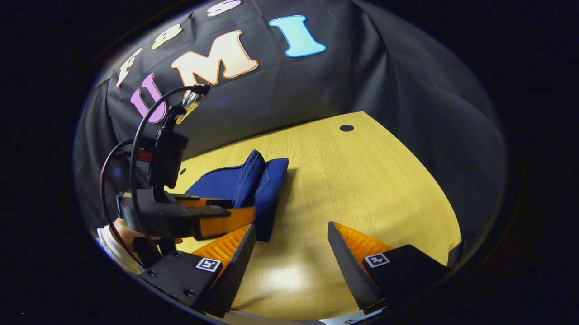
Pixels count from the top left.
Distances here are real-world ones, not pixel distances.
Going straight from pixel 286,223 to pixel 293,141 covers 35.7 cm.
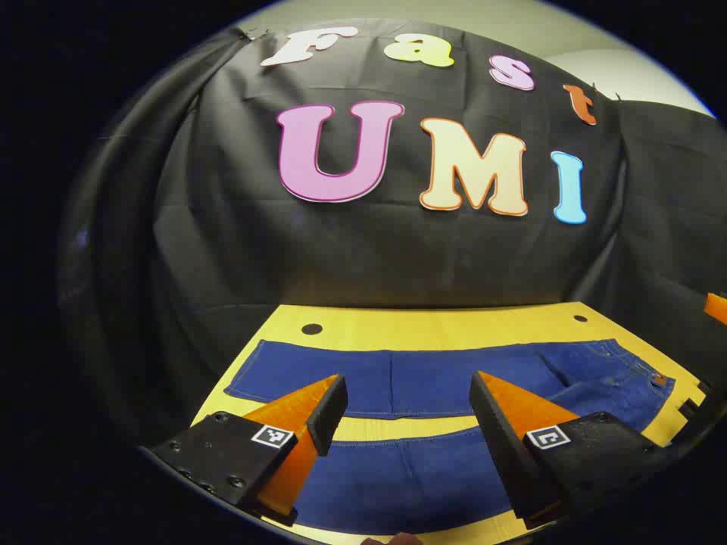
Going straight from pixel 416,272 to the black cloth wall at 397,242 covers 10.1 cm.
